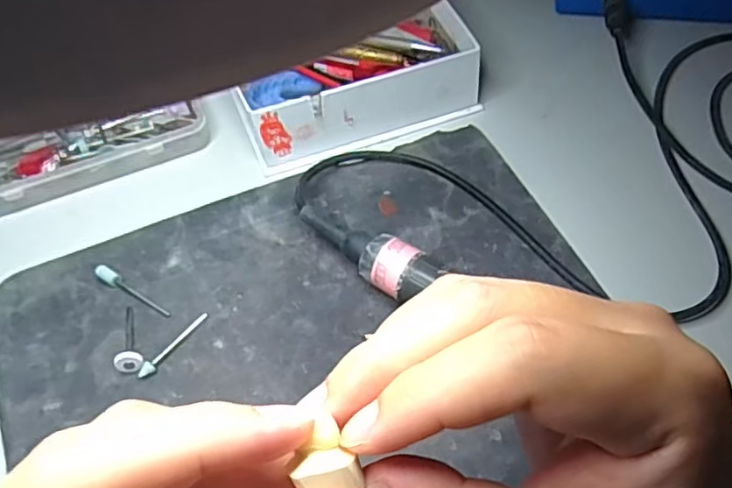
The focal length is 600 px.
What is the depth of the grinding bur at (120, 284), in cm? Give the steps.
Edges: (96, 265), (165, 317)
True size ≈ 4.6 cm
Apparent size = √((165 − 96)² + (317 − 265)²) = 86 px
Distance from the camera = focal length × true size ÷ apparent size = 600 × 4.6 ÷ 86 = 32.1 cm
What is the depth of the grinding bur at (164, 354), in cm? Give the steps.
Edges: (137, 377), (208, 317)
True size ≈ 4.7 cm
Apparent size = √((208 − 137)² + (377 − 317)²) = 93 px
Distance from the camera = focal length × true size ÷ apparent size = 600 × 4.7 ÷ 93 = 30.3 cm
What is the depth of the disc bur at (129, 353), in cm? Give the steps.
Edges: (133, 308), (117, 371)
True size ≈ 3.3 cm
Apparent size = √((133 − 117)² + (371 − 308)²) = 65 px
Distance from the camera = focal length × true size ÷ apparent size = 600 × 3.3 ÷ 65 = 30.5 cm
